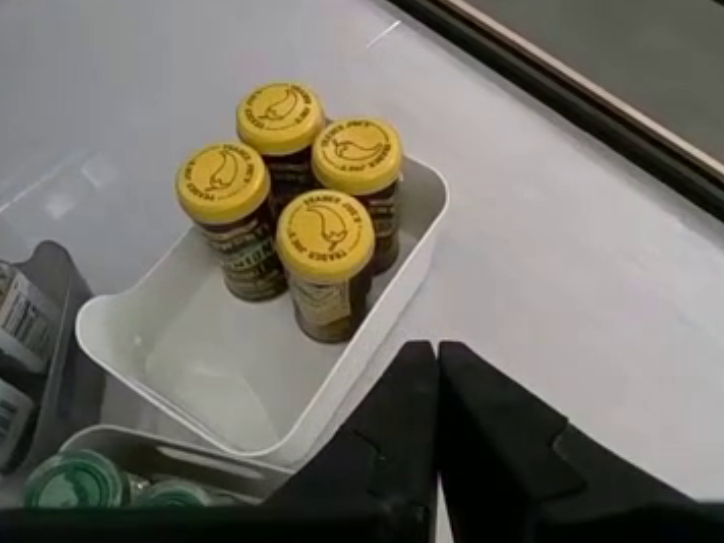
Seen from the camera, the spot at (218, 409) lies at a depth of 409 mm.
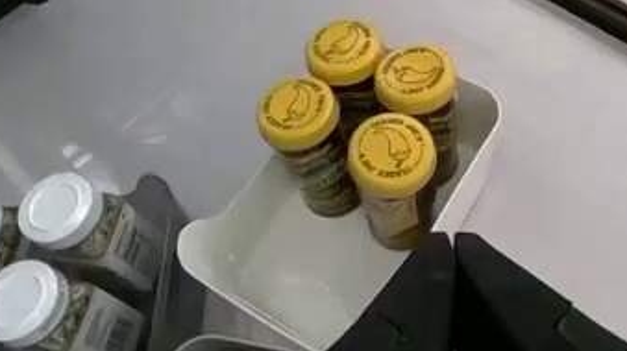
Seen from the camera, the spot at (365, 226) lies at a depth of 439 mm.
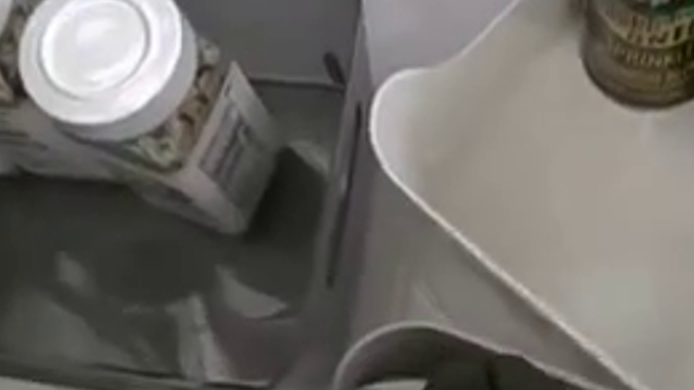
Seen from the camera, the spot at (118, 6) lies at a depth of 239 mm.
